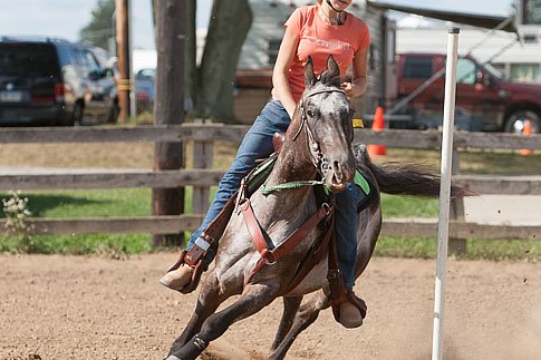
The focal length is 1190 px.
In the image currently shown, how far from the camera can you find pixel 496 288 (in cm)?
1058

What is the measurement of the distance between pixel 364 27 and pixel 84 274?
17.4 ft

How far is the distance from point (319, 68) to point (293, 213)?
85 cm

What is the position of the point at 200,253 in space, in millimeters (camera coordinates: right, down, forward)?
(-393, 413, 6721)

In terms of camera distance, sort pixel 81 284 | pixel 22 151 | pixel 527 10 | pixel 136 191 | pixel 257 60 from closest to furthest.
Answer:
pixel 81 284
pixel 136 191
pixel 22 151
pixel 257 60
pixel 527 10

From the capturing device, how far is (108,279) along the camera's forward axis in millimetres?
10953

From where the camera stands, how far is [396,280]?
1107 centimetres

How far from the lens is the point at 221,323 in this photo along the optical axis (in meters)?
6.29

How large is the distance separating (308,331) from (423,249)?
13.9ft

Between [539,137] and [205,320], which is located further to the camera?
[539,137]

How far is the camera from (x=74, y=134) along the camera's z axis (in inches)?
503

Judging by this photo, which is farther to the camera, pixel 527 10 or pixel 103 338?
pixel 527 10

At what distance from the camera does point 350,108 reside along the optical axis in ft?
19.3

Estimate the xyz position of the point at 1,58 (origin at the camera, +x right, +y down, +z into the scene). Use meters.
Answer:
(-5.45, -2.47, 24.55)

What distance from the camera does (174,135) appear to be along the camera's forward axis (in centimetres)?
1267

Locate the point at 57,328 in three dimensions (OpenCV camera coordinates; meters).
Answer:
(-1.53, 1.07, 8.67)

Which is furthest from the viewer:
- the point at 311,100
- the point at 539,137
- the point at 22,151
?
the point at 22,151

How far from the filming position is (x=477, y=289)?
10478 mm

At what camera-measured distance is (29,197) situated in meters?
17.3

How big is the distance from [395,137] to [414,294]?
105 inches

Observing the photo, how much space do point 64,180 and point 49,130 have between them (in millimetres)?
539

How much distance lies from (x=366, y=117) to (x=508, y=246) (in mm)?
17678

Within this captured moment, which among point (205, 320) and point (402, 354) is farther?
point (402, 354)
